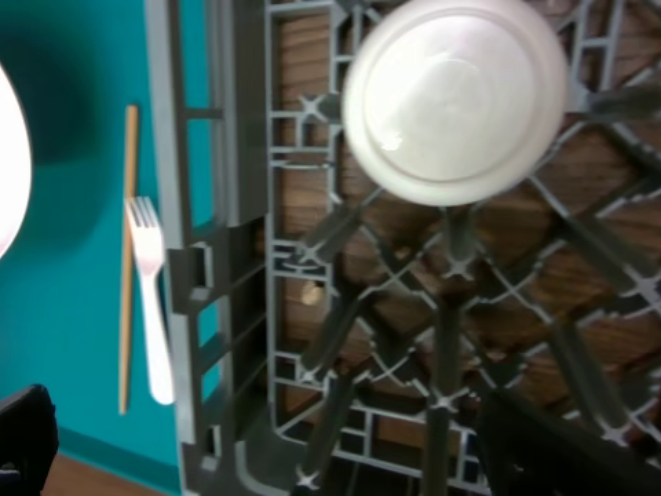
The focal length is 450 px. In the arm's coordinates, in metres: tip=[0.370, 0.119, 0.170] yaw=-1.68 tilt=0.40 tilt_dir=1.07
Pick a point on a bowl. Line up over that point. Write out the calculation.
Bowl: pixel (456, 95)
Spot straight below the gripper: (376, 236)
Offset right in the image: about 0.031 m
Offset up in the image: about 0.066 m
Image right, in the arm's axes = (cos(yaw), sin(yaw)) = (cos(-1.68), sin(-1.68)) = (-0.109, -0.994)
Image up, in the arm's axes = (-sin(yaw), cos(yaw)) = (0.994, -0.109)
Move = offset right * image right + offset up * image up = 0.031 * (-0.109, -0.994) + 0.066 * (0.994, -0.109) = (0.062, -0.038) m
New position = tip + move = (0.370, 0.119) + (0.062, -0.038) = (0.432, 0.081) m
Length of the move = sqrt(0.062^2 + (-0.038)^2) = 0.073 m
Lined up before the move (within 0.02 m)? 0.073 >= 0.02, so no
